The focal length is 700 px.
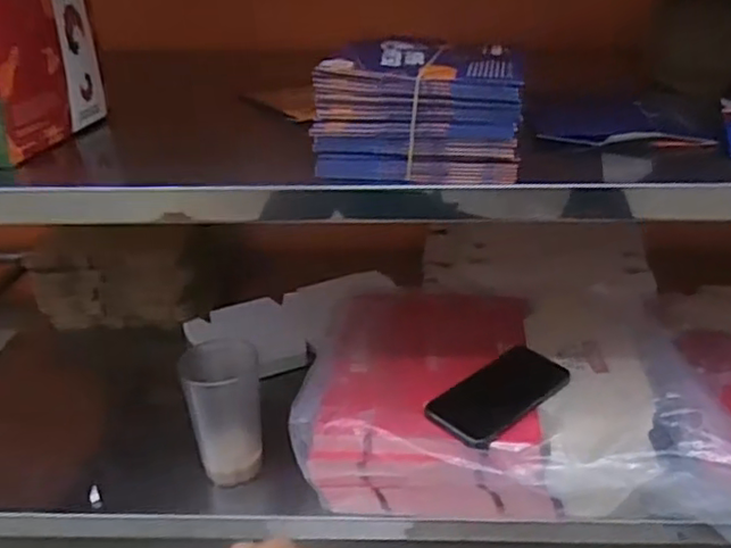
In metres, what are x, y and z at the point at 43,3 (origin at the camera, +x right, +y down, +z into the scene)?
(-0.282, -0.237, 0.630)

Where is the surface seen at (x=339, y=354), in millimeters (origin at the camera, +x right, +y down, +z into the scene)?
(-31, 98, 852)

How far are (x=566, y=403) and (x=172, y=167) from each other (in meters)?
0.588

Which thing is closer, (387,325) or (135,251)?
(387,325)

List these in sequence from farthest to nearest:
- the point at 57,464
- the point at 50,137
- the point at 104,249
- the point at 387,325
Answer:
the point at 57,464, the point at 104,249, the point at 387,325, the point at 50,137

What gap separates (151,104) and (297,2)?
268mm

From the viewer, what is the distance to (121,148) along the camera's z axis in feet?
3.022

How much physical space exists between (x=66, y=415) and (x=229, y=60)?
668 millimetres

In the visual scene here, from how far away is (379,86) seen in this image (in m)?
0.545

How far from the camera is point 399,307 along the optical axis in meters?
0.987

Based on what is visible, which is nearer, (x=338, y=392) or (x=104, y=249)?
(x=338, y=392)

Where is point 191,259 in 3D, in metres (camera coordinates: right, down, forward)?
(-0.269, -0.022, 1.100)

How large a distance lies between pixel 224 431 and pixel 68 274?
47.5cm

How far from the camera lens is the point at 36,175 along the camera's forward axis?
70.1cm

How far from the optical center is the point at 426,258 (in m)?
1.211

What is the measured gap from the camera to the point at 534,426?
0.715 meters

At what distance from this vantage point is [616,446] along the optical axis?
782 millimetres

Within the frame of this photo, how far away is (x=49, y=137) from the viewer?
675mm

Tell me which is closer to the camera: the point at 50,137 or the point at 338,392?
the point at 50,137

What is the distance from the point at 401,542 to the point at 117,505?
65.1cm

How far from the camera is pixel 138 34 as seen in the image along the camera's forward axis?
2.858ft

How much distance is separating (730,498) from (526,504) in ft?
0.647

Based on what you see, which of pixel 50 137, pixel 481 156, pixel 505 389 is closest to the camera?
pixel 481 156
